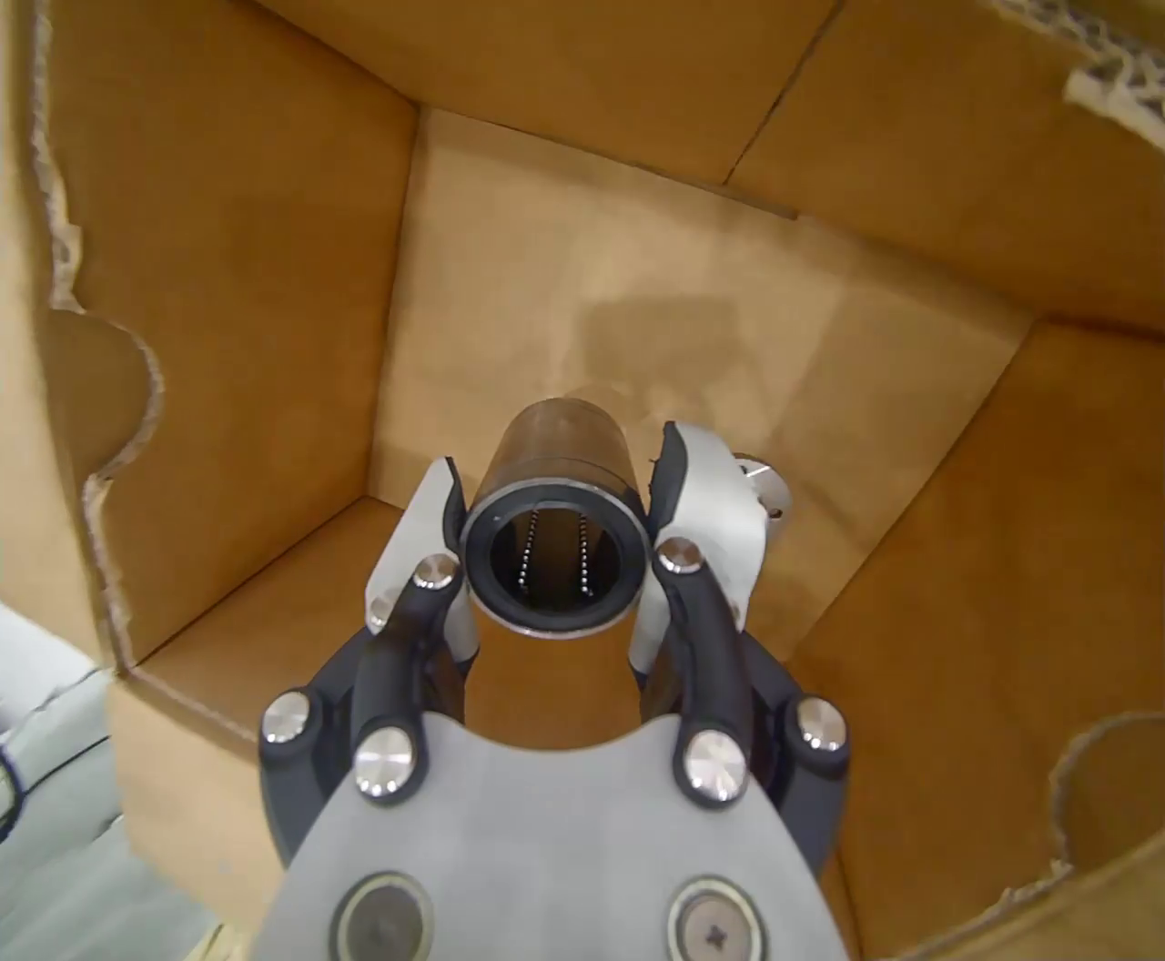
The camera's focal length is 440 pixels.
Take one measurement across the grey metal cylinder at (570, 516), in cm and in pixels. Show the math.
Real span ≈ 4.2 cm
Endpoints: (463, 529), (643, 508)
Apparent span = √((643 - 463)² + (529 - 508)²) = 181 px
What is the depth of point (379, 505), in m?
0.281
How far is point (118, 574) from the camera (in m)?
0.138
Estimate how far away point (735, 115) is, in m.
0.103
